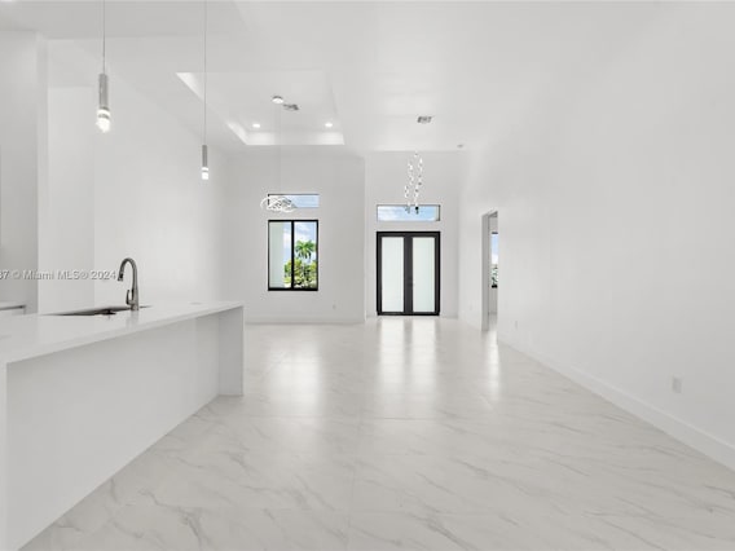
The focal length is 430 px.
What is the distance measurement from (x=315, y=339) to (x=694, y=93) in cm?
568

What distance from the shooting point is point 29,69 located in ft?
12.5

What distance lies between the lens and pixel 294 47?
14.6ft

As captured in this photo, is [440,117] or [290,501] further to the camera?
[440,117]

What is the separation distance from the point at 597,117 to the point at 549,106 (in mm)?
1148

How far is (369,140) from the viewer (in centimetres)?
763

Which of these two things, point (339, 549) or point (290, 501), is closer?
point (339, 549)

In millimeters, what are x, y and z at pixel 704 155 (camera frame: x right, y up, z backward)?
(2079, 739, -2673)

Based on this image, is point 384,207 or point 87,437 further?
point 384,207

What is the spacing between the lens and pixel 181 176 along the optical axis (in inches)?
281

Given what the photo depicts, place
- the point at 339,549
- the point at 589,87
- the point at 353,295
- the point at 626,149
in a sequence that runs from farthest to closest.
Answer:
the point at 353,295 → the point at 589,87 → the point at 626,149 → the point at 339,549

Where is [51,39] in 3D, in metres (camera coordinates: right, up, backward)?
(-2.98, 2.23, -4.03)

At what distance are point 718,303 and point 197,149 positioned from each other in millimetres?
7633

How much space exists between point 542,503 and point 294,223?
8.19m

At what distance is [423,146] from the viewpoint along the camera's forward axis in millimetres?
7884

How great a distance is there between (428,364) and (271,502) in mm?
3362

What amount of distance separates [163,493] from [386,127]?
604cm

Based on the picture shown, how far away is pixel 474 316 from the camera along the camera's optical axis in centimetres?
900

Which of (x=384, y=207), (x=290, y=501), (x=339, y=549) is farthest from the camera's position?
(x=384, y=207)

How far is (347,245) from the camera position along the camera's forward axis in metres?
9.38

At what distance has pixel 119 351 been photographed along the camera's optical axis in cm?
244

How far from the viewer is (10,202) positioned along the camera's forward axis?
3.79 metres

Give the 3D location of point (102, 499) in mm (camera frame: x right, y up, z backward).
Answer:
(-1259, -1067, -2036)
